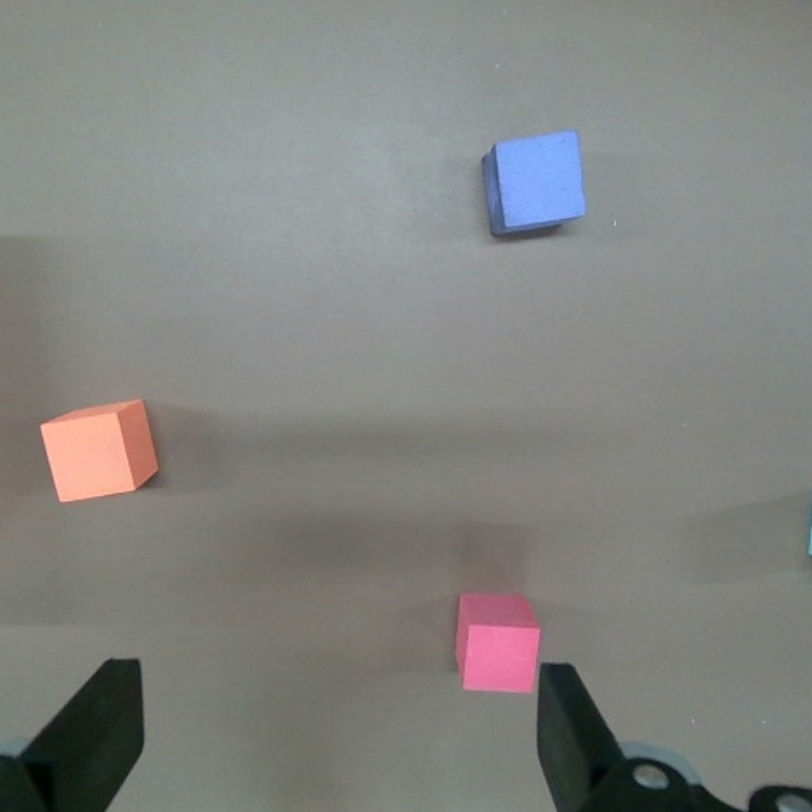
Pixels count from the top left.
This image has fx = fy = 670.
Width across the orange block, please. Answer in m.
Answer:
0.078
